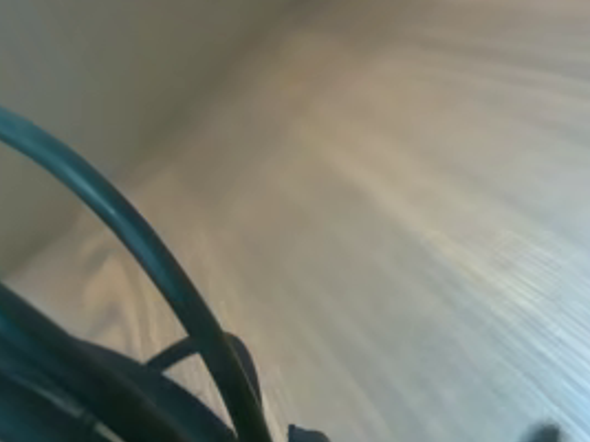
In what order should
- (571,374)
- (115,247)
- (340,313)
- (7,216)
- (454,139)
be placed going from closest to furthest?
1. (571,374)
2. (340,313)
3. (454,139)
4. (115,247)
5. (7,216)

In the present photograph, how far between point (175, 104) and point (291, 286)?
1.578ft

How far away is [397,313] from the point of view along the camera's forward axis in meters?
0.414

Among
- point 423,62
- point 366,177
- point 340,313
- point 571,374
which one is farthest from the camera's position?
point 423,62

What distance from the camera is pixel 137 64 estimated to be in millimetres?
880

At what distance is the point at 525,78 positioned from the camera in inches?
18.90

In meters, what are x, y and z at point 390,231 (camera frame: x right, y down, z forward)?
(0.062, 0.007, 0.466)

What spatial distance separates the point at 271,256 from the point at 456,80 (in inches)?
7.53

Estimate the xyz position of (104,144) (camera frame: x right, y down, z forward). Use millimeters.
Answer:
(-244, -99, 907)

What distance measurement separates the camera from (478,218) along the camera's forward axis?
0.420m

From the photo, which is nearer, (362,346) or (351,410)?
(351,410)

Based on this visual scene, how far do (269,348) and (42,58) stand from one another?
0.547 meters

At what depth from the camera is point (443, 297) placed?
398 mm

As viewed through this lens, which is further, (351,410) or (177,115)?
(177,115)

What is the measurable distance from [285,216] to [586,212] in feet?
0.834

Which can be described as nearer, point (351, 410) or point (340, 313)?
point (351, 410)

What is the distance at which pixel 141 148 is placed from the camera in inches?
36.31

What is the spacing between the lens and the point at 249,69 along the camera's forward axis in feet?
2.788

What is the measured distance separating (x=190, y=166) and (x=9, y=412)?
710 millimetres

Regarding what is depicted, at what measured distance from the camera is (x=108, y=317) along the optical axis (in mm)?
658

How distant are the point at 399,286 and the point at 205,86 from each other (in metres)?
0.559

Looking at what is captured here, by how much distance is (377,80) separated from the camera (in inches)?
24.30

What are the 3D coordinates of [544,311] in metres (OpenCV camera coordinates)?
(0.120, 0.043, 0.348)
